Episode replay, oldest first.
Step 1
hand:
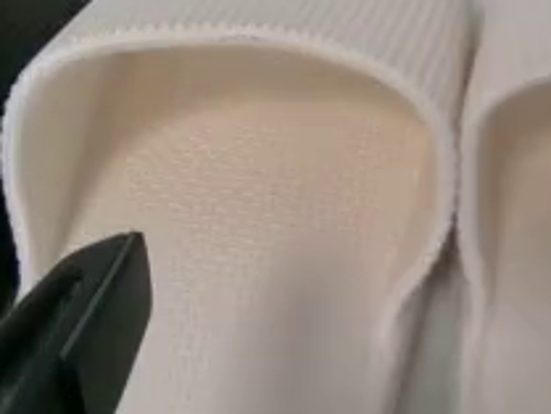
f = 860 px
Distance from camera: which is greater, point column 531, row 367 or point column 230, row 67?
Point column 230, row 67
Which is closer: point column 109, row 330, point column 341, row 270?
Point column 109, row 330
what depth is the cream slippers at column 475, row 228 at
19.7 centimetres
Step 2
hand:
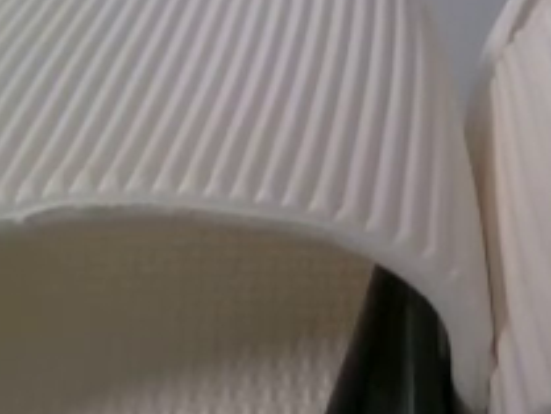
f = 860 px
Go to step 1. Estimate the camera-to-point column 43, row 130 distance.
19.0 centimetres
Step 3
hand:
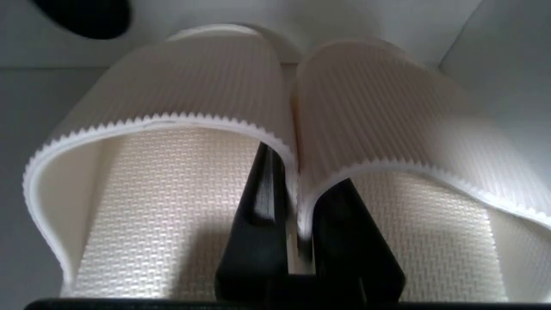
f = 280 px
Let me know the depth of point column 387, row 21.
17.9 centimetres
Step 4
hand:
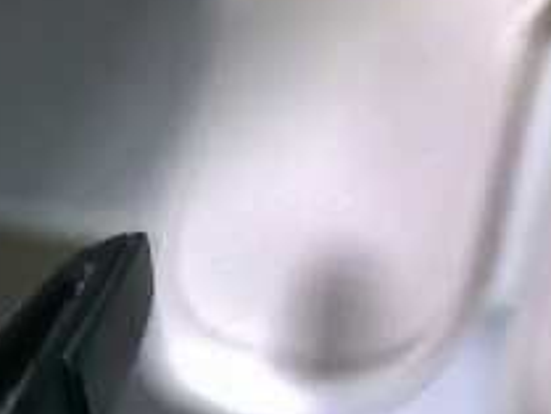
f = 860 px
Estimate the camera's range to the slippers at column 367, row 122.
19.4 centimetres
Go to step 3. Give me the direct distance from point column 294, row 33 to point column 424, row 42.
9.0 centimetres
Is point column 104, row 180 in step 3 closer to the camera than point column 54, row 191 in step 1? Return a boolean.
True
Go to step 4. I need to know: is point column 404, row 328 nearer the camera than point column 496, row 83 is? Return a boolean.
True
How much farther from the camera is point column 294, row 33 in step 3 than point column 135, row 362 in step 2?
5.9 centimetres
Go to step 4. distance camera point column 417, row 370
16.5 centimetres
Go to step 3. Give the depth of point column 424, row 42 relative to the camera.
19.2 centimetres
